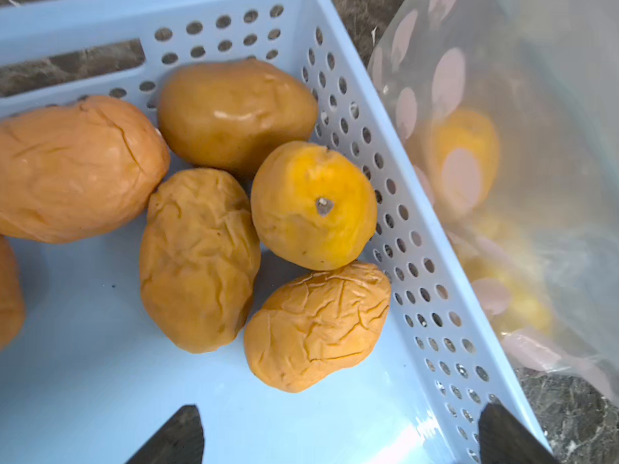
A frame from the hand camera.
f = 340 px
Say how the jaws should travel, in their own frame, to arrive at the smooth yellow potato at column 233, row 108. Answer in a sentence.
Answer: Expressed in the hand's own frame, the displacement to the smooth yellow potato at column 233, row 108 is 5.6 cm left, 6.3 cm up and 12.0 cm forward.
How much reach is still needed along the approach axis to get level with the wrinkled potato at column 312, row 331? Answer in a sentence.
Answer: Counting only the direction the gripper points, the wrinkled potato at column 312, row 331 is ahead of the jaw tips by 7.0 cm.
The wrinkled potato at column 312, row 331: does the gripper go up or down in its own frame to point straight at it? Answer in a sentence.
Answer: To aim directly at the wrinkled potato at column 312, row 331, the end effector must shift, in its own frame, down.
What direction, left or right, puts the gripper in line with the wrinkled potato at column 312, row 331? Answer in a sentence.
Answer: From the hand's current position, the wrinkled potato at column 312, row 331 is to the left.
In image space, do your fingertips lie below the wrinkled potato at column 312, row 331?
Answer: Yes.
